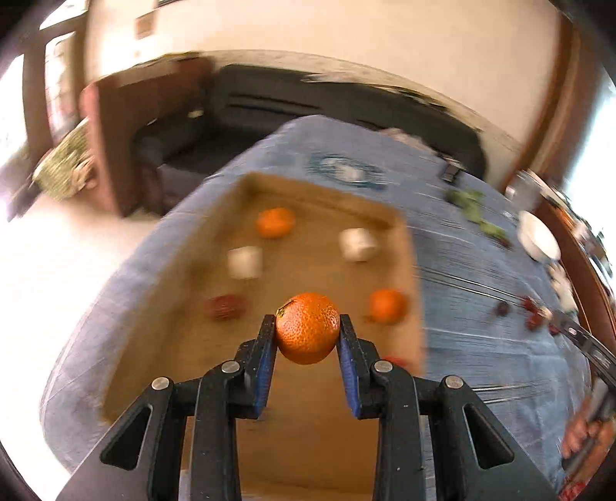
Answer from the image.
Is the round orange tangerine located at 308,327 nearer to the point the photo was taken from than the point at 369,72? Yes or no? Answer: Yes.
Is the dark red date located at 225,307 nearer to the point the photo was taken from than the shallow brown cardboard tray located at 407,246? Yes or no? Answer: Yes.
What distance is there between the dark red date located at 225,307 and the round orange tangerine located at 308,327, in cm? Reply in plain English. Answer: In the real scene, the dark red date located at 225,307 and the round orange tangerine located at 308,327 are separated by 10.1 cm, point to point.
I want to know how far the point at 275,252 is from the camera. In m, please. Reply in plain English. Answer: Seen from the camera, the point at 275,252 lies at a depth of 0.241 m.
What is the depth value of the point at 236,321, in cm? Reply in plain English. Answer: The distance from the camera to the point at 236,321 is 18.4 cm.
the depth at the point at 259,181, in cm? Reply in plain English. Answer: From the lens, the point at 259,181 is about 28.3 cm away.
